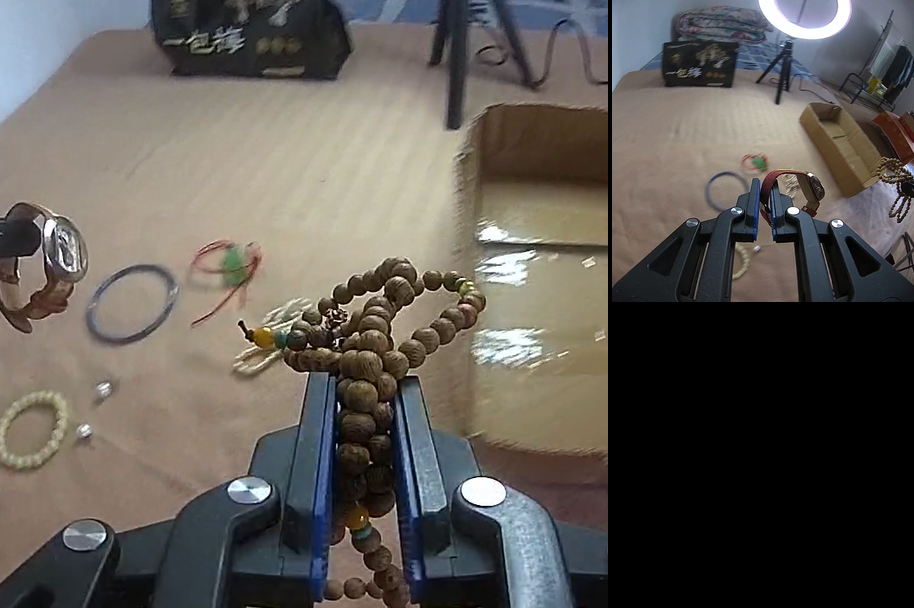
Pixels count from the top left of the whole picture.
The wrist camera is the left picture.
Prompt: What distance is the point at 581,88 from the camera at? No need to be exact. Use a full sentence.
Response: By my estimate, the point at 581,88 is 47 centimeters from the camera.

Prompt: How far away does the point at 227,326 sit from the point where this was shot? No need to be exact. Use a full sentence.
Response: From where the picture was taken, the point at 227,326 is about 34 centimeters away.

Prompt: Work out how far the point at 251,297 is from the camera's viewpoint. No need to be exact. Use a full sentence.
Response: The distance from the camera to the point at 251,297 comes out to 36 centimeters.

